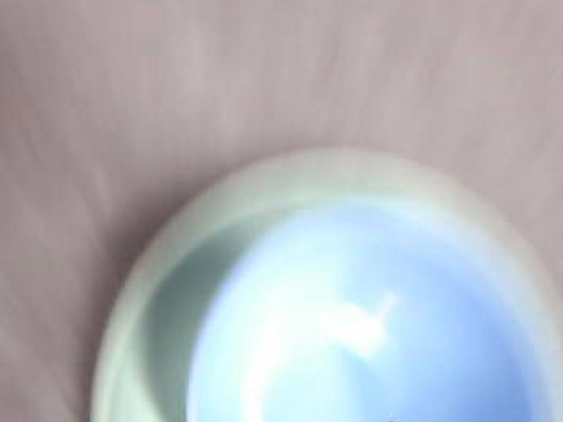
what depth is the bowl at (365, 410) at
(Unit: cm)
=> The camera is 31 cm from the bowl at (365, 410).
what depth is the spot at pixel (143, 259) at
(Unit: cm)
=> The camera is 30 cm from the spot at pixel (143, 259).
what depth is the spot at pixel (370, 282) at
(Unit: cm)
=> The camera is 31 cm from the spot at pixel (370, 282).
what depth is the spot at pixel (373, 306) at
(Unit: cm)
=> The camera is 32 cm from the spot at pixel (373, 306).
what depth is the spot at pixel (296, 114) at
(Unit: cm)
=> The camera is 35 cm from the spot at pixel (296, 114).
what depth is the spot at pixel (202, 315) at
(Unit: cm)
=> The camera is 30 cm from the spot at pixel (202, 315).
